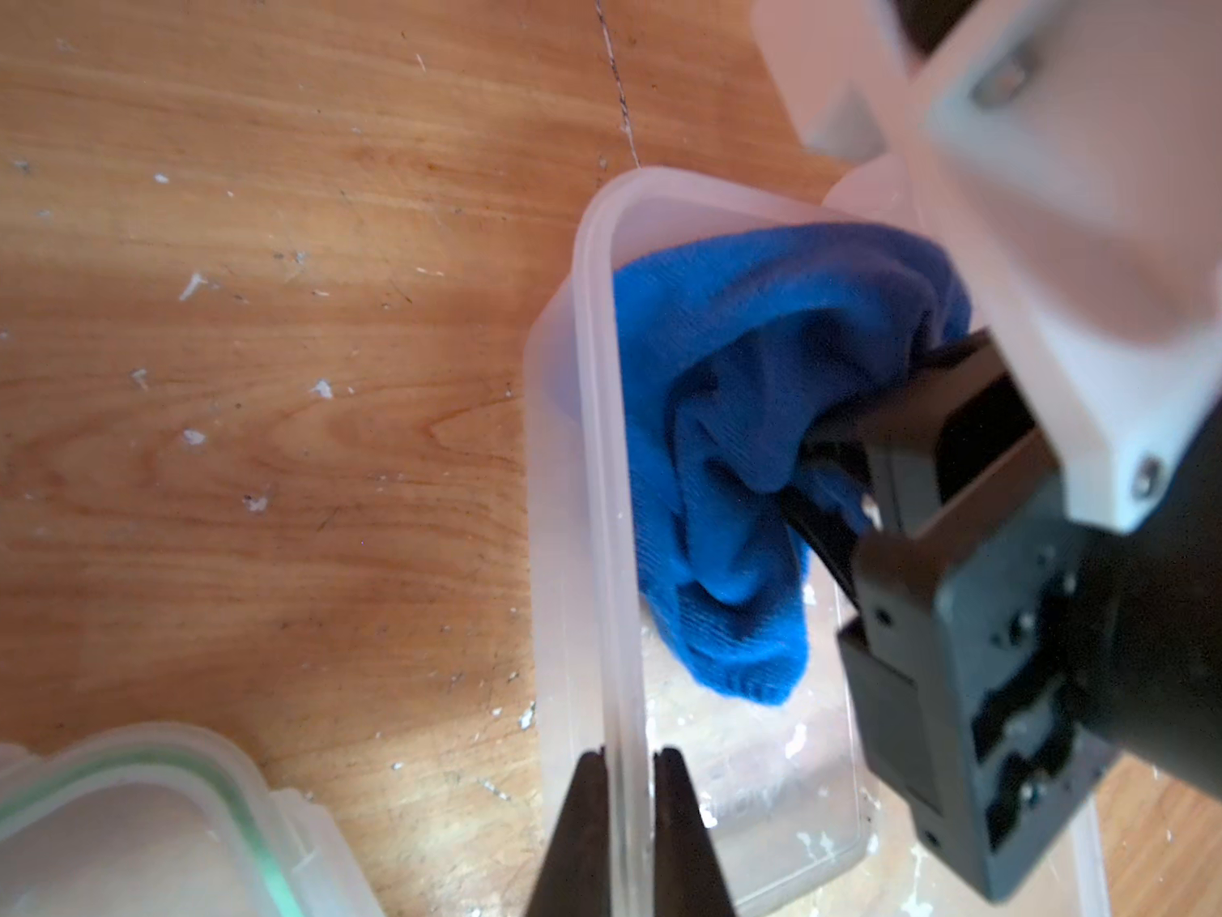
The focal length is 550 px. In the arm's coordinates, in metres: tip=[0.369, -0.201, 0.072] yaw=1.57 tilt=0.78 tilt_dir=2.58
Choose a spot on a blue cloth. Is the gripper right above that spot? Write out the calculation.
Blue cloth: pixel (733, 421)
Going straight down, the gripper lands at: (533, 710)
Gap right in the image: about 0.033 m
Gap up in the image: about 0.066 m
Image right, in the arm's axes = (cos(yaw), sin(yaw)) = (cos(1.57), sin(1.57)) = (0.001, 1.000)
Image up, in the arm's axes = (-sin(yaw), cos(yaw)) = (-1.000, 0.001)
Move = gap right * image right + gap up * image up = 0.033 * (0.001, 1.000) + 0.066 * (-1.000, 0.001) = (-0.066, 0.033) m
New position = tip + move = (0.369, -0.201) + (-0.066, 0.033) = (0.303, -0.168) m
Length of the move = sqrt((-0.066)^2 + 0.033^2) = 0.074 m
Lined up (within 0.02 m)? 0.074 >= 0.02, so no
